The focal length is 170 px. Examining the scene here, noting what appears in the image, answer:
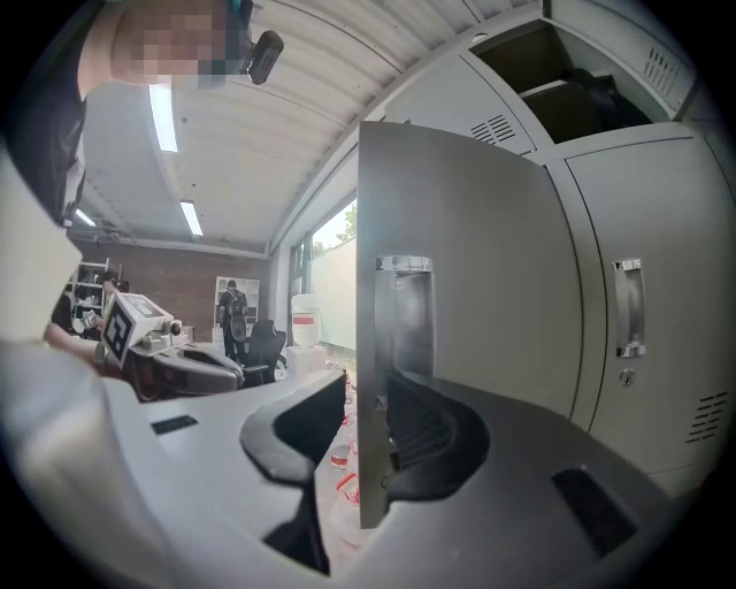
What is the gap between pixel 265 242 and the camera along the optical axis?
12.770ft

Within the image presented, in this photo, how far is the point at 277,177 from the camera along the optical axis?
75.64 inches

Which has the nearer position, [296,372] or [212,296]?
[296,372]

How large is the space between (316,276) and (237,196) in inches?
71.56

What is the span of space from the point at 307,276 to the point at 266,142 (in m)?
2.06

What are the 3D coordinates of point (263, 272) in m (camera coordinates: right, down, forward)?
(-2.605, -0.437, 4.001)

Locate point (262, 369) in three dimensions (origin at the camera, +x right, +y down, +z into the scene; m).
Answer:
(-0.875, 0.676, 1.254)

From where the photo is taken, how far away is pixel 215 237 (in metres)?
3.33

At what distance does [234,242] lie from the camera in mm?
3581

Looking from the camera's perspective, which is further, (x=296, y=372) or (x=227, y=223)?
(x=227, y=223)

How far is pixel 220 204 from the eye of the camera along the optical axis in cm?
220.9

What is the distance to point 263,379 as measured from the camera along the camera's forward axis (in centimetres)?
134.4

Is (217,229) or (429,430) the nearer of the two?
(429,430)

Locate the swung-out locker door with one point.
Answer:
(473, 288)

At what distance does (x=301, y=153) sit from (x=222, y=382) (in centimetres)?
226.0

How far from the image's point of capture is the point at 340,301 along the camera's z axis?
2048 millimetres

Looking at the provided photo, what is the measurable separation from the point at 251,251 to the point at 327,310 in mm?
2986

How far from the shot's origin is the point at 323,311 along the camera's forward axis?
2.40 metres
